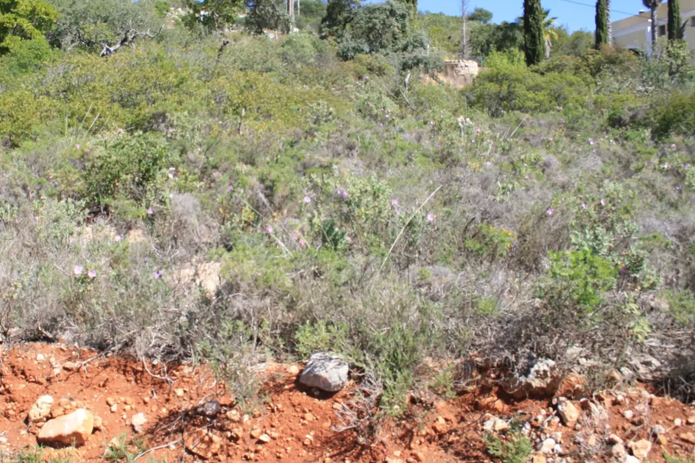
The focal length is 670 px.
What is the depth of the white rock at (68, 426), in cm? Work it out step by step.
Opposite edges: (39, 431), (92, 431)
True span ~ 28.1 cm
Apparent span = 92 - 39 = 53 px
Depth = focal length * true span / apparent span = 670 * 28.1 / 53 = 355.2 cm
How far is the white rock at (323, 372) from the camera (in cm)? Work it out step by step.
Opposite edges: (299, 376), (348, 376)
True span ~ 26.2 cm
Apparent span = 348 - 299 = 49 px
Depth = focal length * true span / apparent span = 670 * 26.2 / 49 = 358.2 cm
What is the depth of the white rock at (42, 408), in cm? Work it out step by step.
Opposite edges: (43, 394), (43, 422)
True span ~ 15.2 cm
Apparent span = 422 - 394 = 28 px
Depth = focal length * true span / apparent span = 670 * 15.2 / 28 = 363.7 cm
